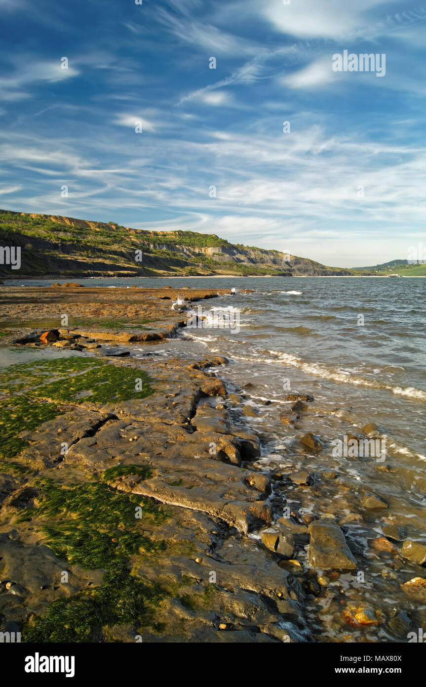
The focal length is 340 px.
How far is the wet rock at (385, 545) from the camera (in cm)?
463.3
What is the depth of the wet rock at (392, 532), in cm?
489.5
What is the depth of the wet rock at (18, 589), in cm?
322.5
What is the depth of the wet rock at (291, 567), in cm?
413.7
